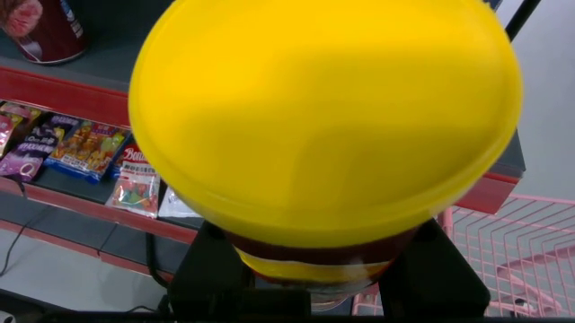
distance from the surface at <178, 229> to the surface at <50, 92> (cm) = 41.8
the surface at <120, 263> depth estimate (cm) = 103.6
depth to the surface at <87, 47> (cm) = 32.5
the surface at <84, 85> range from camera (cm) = 29.3
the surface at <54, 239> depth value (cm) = 107.4
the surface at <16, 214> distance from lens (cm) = 110.9
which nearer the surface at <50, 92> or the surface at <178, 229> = surface at <50, 92>
